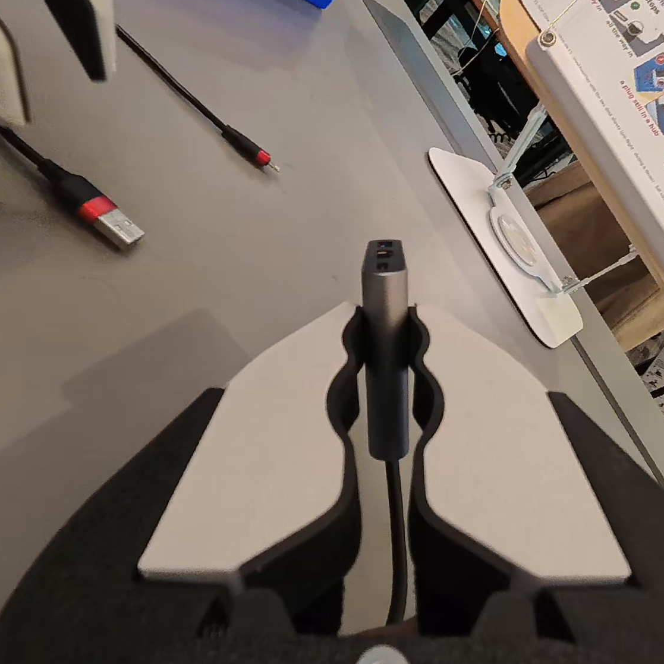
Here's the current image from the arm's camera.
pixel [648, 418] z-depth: 20 in.
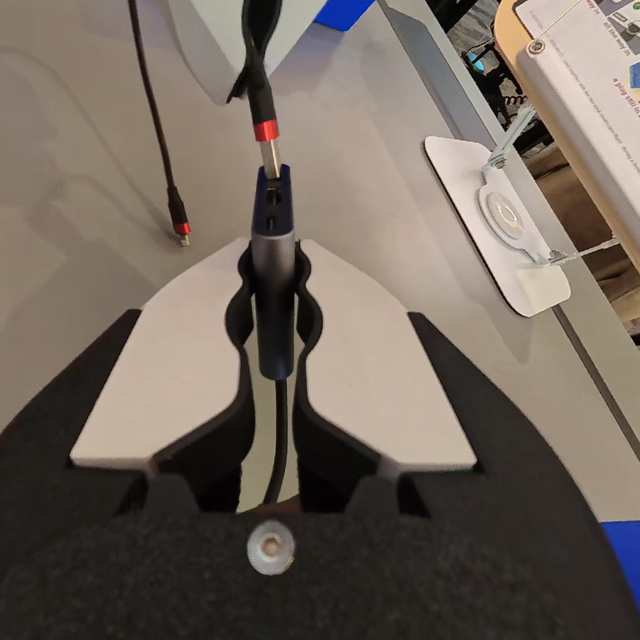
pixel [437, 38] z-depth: 24 in.
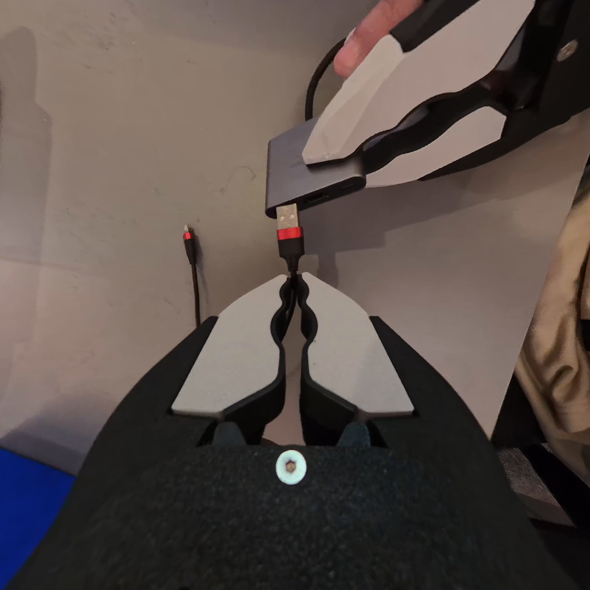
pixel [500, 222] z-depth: 7 in.
